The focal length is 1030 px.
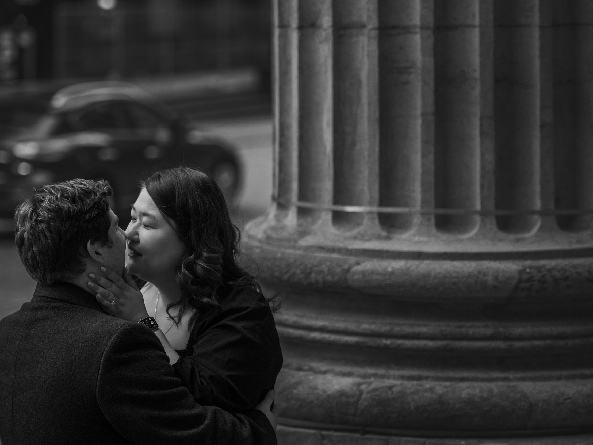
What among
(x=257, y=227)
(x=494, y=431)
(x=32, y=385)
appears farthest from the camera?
(x=257, y=227)

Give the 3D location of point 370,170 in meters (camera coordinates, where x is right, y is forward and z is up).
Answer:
(0.27, 3.69, 0.19)

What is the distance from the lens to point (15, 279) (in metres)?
10.2

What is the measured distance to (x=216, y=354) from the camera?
2484 millimetres

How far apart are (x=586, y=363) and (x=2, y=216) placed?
969 centimetres

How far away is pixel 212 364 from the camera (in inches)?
97.3

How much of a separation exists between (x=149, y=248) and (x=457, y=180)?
1.40 meters

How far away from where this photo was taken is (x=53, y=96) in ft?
42.1

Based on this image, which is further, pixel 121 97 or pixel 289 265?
pixel 121 97

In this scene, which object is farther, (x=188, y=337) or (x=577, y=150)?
(x=577, y=150)

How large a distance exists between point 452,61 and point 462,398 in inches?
45.6

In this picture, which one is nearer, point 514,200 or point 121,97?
point 514,200

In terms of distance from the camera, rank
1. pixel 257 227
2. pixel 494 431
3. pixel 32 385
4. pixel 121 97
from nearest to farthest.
pixel 32 385, pixel 494 431, pixel 257 227, pixel 121 97

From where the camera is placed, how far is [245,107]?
3034cm

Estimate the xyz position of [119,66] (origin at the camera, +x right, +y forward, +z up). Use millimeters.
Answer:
(-4851, 28376, 4280)

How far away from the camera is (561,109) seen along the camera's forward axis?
363 cm

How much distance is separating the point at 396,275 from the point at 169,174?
3.69ft

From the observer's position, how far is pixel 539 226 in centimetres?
363

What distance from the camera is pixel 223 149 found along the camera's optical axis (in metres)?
14.5

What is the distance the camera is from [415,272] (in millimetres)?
3503

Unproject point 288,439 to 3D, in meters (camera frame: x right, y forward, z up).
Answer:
(-0.03, 3.65, -0.77)

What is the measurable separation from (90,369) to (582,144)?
2.10 m

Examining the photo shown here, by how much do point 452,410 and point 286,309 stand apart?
75 cm
